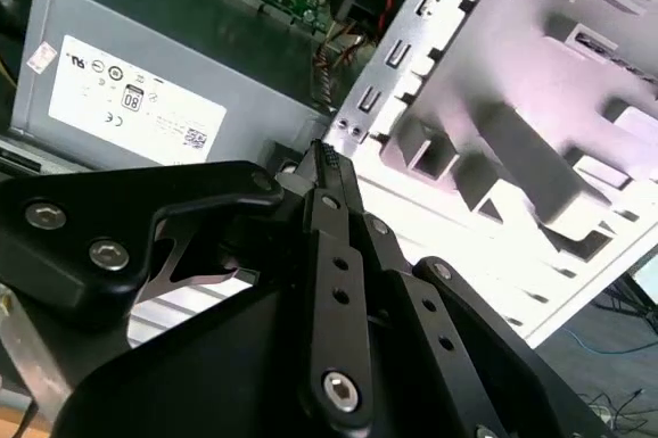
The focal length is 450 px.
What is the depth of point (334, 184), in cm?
14.3
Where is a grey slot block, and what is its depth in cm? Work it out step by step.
Position in the image: (570, 207)
Edges: (523, 189), (557, 153)
Span in pixels = sqrt((557 - 523)^2 + (189 - 153)^2) = 50 px
Real span: about 2.9 cm
Depth = focal length * real span / span in pixels = 450 * 2.9 / 50 = 26.1 cm
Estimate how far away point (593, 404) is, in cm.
187.6
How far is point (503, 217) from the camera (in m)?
0.418
